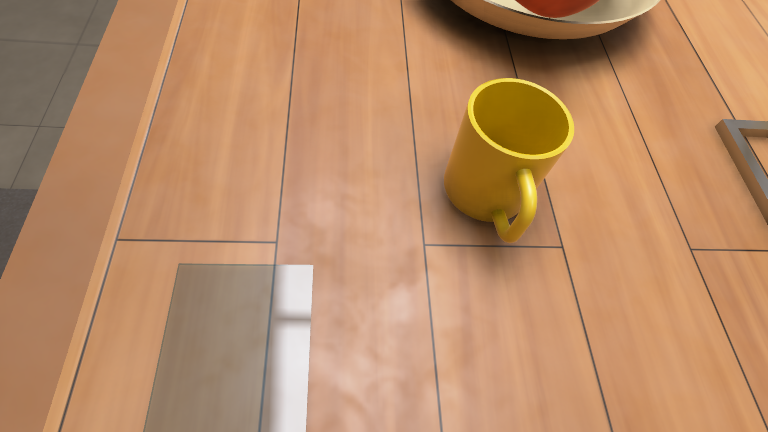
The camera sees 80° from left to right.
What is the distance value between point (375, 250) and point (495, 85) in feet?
0.53

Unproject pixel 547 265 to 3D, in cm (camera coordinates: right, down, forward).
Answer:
(13.6, 4.1, 38.3)

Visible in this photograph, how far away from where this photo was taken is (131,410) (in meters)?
0.29

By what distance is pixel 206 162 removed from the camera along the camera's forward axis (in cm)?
39.8

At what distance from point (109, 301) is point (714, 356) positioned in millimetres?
456

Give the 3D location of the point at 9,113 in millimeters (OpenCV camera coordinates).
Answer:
(-1218, -333, 1496)

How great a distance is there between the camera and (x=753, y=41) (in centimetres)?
58.6

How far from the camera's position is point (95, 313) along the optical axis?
0.32 metres

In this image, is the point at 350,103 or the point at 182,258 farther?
the point at 350,103

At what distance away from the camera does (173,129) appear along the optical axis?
16.26 inches

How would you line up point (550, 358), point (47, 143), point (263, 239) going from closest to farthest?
point (550, 358) → point (263, 239) → point (47, 143)

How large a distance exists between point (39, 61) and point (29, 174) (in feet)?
1.66

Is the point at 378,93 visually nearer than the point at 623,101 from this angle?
Yes

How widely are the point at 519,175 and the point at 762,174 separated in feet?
0.98

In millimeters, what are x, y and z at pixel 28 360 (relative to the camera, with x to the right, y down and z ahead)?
(-234, 95, 302)

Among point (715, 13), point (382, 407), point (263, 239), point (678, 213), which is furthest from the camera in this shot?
point (715, 13)

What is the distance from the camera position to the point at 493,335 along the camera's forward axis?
346mm

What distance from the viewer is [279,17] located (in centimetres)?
50.9

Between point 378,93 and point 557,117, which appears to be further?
point 378,93

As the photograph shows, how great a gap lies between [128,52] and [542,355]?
1.545ft

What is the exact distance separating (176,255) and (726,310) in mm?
445

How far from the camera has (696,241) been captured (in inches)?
16.23

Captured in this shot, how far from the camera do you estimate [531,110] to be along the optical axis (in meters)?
0.37
